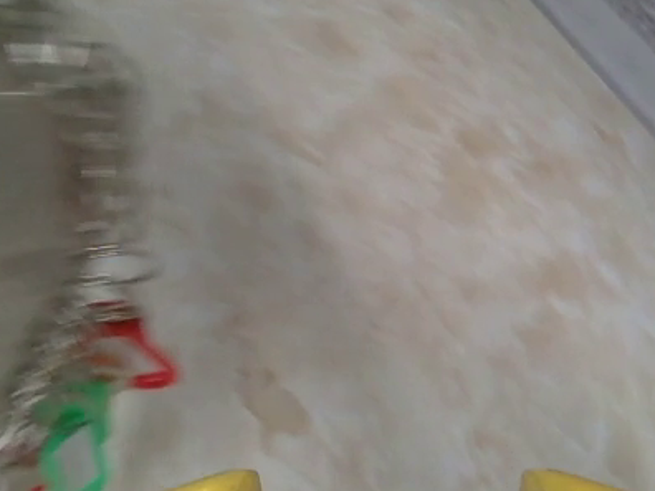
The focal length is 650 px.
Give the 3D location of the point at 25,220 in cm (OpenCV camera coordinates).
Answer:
(-6.5, -0.5, 14.7)

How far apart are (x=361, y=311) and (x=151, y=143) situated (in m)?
0.170

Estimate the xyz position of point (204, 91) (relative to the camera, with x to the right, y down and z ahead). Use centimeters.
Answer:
(-8.4, -10.6, 46.1)

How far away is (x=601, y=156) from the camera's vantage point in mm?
534

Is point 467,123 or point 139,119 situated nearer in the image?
point 139,119

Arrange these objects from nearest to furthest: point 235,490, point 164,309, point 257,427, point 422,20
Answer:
point 235,490
point 257,427
point 164,309
point 422,20

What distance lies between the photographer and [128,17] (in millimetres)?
494

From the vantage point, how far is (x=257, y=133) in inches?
17.58

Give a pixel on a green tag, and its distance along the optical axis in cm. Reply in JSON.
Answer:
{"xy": [71, 457], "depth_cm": 28.5}

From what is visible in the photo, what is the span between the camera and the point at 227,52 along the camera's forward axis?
497mm

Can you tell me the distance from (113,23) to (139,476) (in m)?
0.334

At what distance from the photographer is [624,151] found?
54.9 centimetres

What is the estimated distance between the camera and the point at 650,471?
0.346m

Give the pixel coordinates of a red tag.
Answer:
(143, 351)

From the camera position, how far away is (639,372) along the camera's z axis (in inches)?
15.36

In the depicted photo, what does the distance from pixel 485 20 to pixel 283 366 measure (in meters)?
0.450

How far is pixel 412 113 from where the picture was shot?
0.507 metres

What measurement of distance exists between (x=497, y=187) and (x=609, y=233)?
0.303 feet
